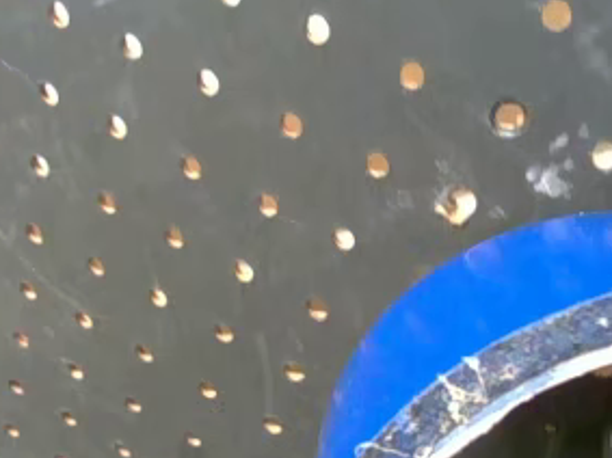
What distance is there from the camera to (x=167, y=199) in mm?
159

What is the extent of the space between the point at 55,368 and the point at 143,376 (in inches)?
1.18

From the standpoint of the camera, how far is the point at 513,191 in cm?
12.7

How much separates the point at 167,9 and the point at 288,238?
0.170 feet

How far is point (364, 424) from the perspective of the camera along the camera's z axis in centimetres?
7.9

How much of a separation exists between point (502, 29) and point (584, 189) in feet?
0.101

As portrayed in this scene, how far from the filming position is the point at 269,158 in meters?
0.145

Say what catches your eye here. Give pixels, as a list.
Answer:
- blue tape roll (591, 294)

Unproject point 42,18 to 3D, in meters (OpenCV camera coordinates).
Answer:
(-0.056, -0.044, 0.153)

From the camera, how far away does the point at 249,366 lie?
0.169 meters

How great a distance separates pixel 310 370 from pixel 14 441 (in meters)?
0.113

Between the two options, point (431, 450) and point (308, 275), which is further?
point (308, 275)

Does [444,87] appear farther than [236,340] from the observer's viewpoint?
No

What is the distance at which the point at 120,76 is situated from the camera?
5.96 inches

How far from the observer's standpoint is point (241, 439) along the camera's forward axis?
0.592 ft

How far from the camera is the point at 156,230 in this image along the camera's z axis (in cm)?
16.3

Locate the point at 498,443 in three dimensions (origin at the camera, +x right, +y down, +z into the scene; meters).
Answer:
(0.042, 0.047, 0.151)

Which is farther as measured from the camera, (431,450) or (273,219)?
(273,219)
